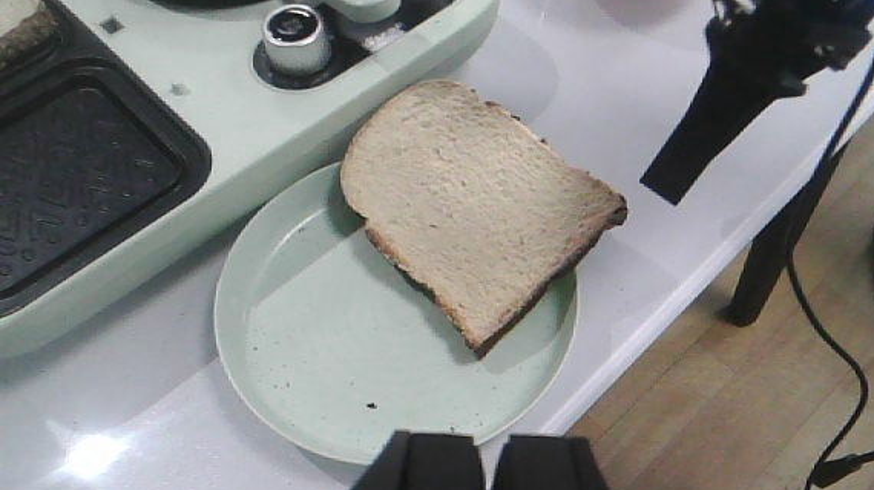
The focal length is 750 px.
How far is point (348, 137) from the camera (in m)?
0.421
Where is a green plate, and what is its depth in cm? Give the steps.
Pixel: (335, 351)
Endpoints: (226, 264), (531, 404)
Span in pixels = sqrt((531 - 226)**2 + (404 - 264)**2) = 336 px
Physical span ~ 17.4 cm
Distance from the camera = focal length * physical span / span in pixels = 750 * 17.4 / 336 = 38.8 cm
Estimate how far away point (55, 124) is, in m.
0.390
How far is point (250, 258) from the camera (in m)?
0.402
